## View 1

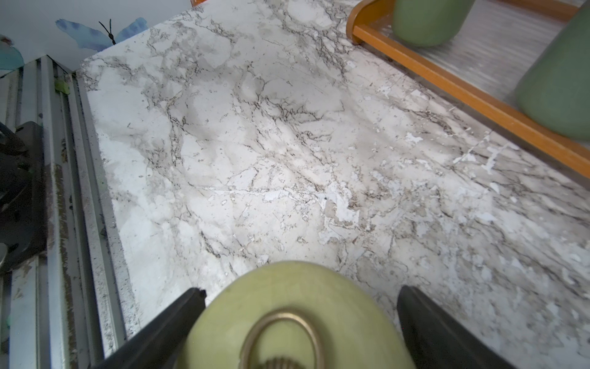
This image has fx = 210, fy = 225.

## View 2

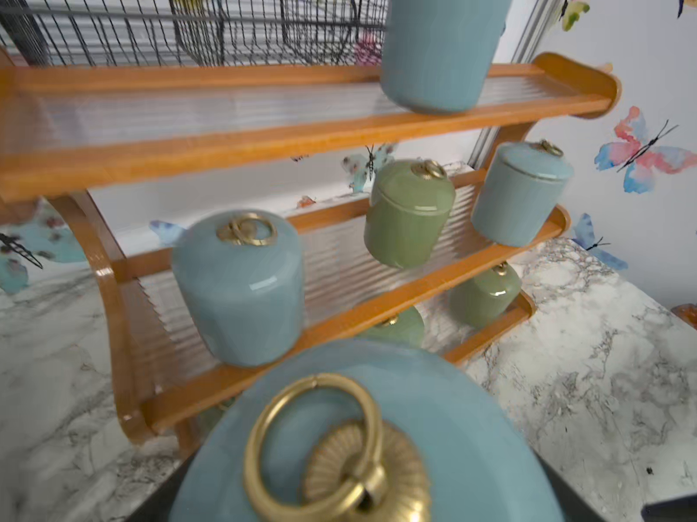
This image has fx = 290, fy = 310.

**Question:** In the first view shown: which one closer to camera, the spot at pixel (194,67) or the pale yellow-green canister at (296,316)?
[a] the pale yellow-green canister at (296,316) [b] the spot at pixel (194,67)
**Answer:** a

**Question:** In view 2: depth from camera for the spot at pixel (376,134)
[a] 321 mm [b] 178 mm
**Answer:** b

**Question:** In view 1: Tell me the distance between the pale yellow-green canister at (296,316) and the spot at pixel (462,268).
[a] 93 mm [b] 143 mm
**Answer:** b

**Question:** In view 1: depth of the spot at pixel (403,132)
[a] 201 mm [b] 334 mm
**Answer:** a

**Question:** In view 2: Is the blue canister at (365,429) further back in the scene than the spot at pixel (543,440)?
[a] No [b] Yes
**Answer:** a

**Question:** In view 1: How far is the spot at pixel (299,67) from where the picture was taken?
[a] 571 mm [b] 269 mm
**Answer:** b

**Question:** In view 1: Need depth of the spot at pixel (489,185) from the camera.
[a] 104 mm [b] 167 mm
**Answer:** b

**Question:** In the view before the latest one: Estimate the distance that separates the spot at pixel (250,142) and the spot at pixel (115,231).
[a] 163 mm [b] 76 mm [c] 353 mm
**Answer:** a

